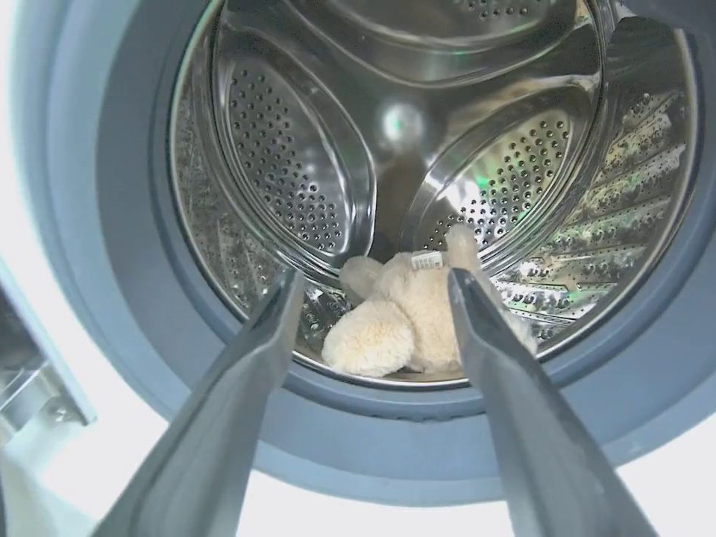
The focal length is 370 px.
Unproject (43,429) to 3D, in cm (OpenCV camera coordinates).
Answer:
(-17.5, 9.0, 21.0)

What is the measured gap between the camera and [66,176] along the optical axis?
5.49 inches

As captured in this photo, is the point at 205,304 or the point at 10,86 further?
the point at 205,304

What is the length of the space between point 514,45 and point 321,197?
317 mm

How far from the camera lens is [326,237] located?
56.8 cm

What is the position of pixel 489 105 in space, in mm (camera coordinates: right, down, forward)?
(171, -215, 466)

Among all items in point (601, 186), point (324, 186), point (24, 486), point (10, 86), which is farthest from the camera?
point (324, 186)

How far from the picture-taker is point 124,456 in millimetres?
228

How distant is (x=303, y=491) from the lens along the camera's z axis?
9.46 inches

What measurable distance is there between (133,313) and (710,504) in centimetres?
35.3

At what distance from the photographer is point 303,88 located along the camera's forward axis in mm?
462

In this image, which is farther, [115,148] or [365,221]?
[365,221]

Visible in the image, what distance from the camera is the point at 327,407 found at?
0.27 metres

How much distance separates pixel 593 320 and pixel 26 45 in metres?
0.33

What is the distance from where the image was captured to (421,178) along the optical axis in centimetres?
51.7

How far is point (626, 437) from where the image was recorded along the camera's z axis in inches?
7.60

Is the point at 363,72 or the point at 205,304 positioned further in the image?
the point at 363,72

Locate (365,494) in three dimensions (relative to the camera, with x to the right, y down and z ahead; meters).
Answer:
(0.004, 0.143, 0.234)

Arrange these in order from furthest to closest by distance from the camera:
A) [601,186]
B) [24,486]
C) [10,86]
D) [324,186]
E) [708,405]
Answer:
[324,186]
[601,186]
[24,486]
[708,405]
[10,86]

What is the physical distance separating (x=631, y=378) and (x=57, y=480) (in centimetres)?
34.0

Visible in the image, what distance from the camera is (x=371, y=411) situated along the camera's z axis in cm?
28.5

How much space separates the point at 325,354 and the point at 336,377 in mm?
21

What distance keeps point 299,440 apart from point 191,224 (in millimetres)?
155
